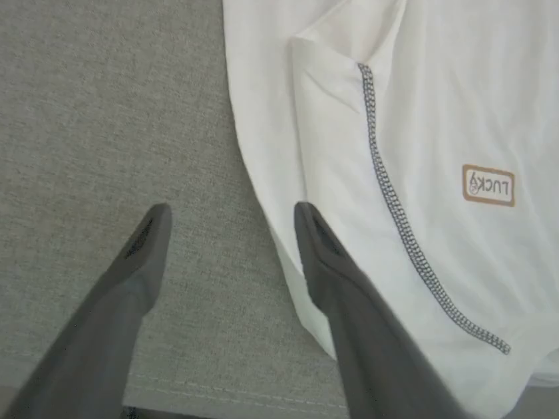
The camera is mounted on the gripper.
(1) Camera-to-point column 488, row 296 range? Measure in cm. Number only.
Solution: 22.3
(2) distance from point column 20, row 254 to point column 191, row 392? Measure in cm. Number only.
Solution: 10.4
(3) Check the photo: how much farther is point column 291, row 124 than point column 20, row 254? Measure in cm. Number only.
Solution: 5.0
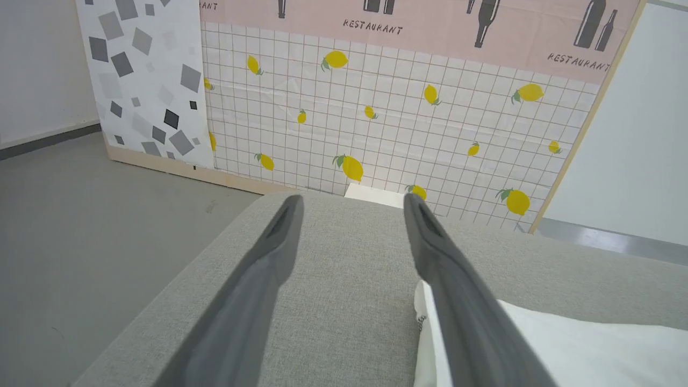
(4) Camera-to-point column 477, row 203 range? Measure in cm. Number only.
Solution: 95.2
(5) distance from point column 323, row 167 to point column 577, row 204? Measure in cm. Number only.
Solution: 106.1
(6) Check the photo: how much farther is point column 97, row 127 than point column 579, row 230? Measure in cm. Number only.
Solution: 36.0
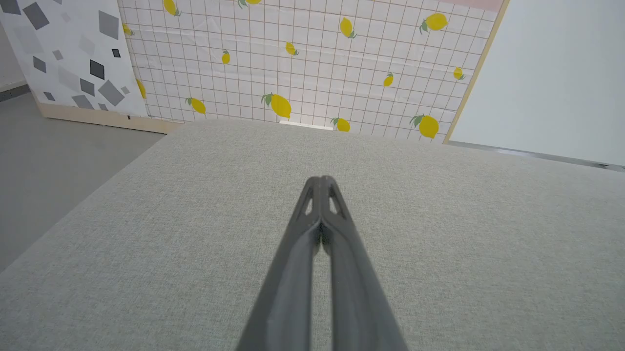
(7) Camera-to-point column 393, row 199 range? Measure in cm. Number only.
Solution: 29.0
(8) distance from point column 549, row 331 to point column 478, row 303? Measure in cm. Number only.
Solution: 5.6
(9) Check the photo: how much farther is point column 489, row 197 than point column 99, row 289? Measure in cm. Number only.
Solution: 13.0
